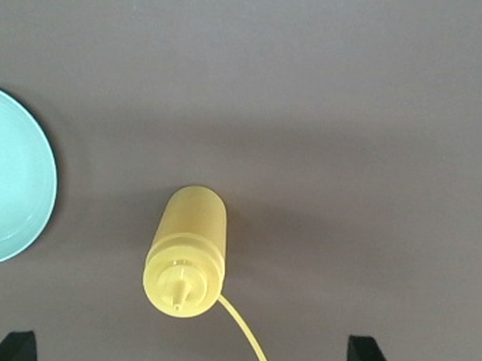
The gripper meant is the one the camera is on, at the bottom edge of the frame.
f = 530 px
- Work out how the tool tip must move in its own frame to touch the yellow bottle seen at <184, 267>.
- left: 23mm, down: 52mm, forward: 230mm
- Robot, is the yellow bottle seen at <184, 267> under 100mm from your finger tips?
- no
